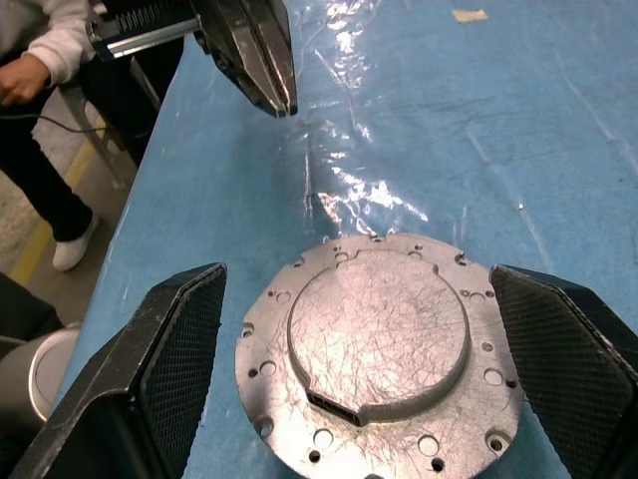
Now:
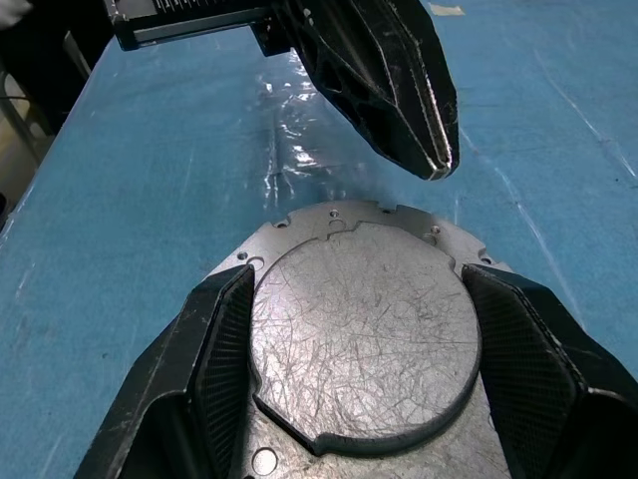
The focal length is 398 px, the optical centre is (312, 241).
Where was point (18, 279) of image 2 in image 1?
[121, 292]
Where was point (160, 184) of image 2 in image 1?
[219, 210]
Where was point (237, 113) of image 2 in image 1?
[278, 141]
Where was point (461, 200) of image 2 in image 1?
[469, 209]
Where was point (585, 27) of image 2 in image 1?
[613, 17]
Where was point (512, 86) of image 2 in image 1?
[528, 91]
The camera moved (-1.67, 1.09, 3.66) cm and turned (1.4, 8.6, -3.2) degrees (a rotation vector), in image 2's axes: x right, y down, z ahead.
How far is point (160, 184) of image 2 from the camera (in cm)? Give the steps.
In image 1: (219, 210)
Lens distortion: small
Corrected for the turn = (219, 210) rotated by (-1.4, -8.6, 3.2) degrees = (155, 211)
Disparity in y = 211 − 184 = 27 px
Pixels from centre = 211 − 241 = -30 px
Depth = (focal length × move down − pixels from centre × move ahead) / disparity = (398 × 1.09 − (-30) × 3.66) / 27 = (433.82 − (-109.8)) / 27 = 543.62 / 27 = 20.1 cm
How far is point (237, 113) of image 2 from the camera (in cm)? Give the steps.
In image 1: (278, 141)
Lens distortion: small
Corrected for the turn = (278, 141) rotated by (-1.4, -8.6, 3.2) degrees = (223, 146)
Disparity in y = 146 − 113 = 33 px
Pixels from centre = 146 − 241 = -95 px
Depth = (focal length × move down − pixels from centre × move ahead) / disparity = (398 × 1.09 − (-95) × 3.66) / 33 = (433.82 − (-347.7)) / 33 = 781.52 / 33 = 23.7 cm
